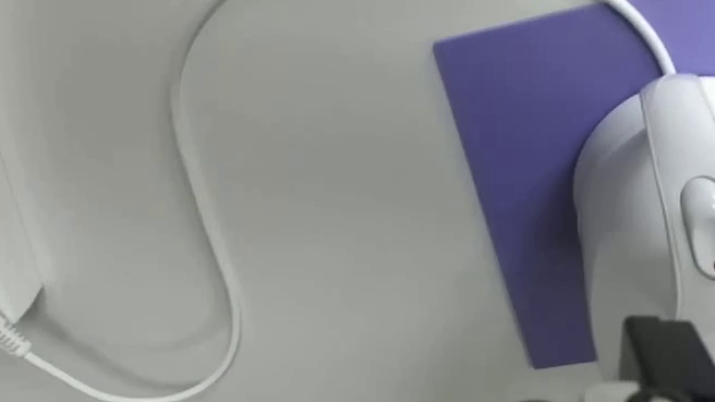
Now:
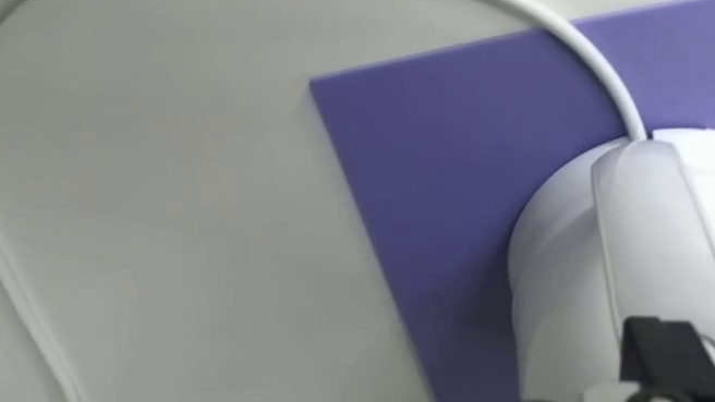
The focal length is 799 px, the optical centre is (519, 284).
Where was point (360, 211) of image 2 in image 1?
[462, 145]
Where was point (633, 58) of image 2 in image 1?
[671, 24]
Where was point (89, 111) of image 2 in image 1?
[273, 69]
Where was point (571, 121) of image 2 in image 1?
[621, 71]
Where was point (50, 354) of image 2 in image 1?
[221, 262]
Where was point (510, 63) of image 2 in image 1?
[578, 29]
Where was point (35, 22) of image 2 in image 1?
[243, 4]
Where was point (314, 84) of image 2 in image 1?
[436, 47]
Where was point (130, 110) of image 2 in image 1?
[301, 68]
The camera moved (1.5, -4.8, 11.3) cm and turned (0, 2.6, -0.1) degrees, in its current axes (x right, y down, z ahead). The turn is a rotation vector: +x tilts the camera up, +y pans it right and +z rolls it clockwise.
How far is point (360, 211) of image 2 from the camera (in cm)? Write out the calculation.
In image 1: (462, 145)
Lens distortion: small
Without the rotation = (462, 145) rotated by (0, -2.6, 0.1) degrees = (426, 144)
Parallax in y = 144 − 211 = -67 px
Pixels from centre = 144 − 284 = -140 px
Depth = (focal length × move down − pixels from centre × move ahead) / parallax = (799 × (-4.8) − (-140) × 11.3) / (-67) = (-3835.2 − (-1582)) / (-67) = -2253.2 / (-67) = 33.6 cm
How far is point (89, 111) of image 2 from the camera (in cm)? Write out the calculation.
In image 1: (273, 69)
Lens distortion: small
Without the rotation = (273, 69) rotated by (0, -2.6, 0.1) degrees = (233, 65)
Parallax in x = 233 − 89 = 144 px
Pixels from centre = 233 − 519 = -286 px
Depth = (focal length × move right − pixels from centre × move ahead) / parallax = (799 × 1.5 − (-286) × 11.3) / 144 = (1198.5 − (-3231.8)) / 144 = 4430.3 / 144 = 30.8 cm
